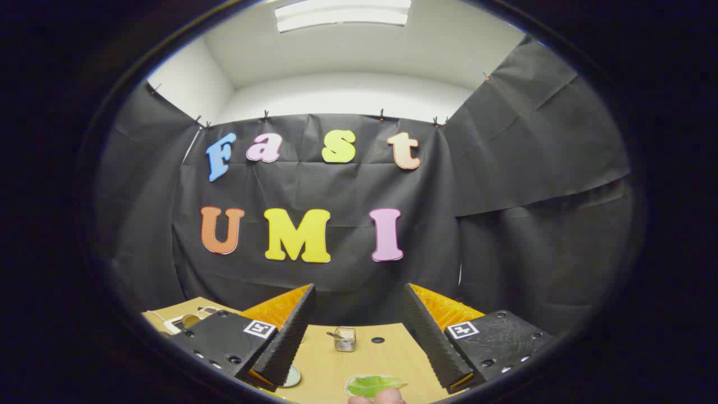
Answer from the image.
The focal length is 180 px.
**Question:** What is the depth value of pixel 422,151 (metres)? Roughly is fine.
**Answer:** 1.02m.

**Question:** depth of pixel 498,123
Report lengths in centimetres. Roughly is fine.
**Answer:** It's roughly 56cm from the lens.

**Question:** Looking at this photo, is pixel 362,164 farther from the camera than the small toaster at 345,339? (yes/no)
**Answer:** Yes

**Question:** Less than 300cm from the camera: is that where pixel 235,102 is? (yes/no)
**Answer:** Yes

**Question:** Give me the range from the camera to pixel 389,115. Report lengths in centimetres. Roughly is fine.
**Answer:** It's about 110cm away.

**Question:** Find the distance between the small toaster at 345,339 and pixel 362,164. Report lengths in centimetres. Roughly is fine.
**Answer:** Around 99cm.

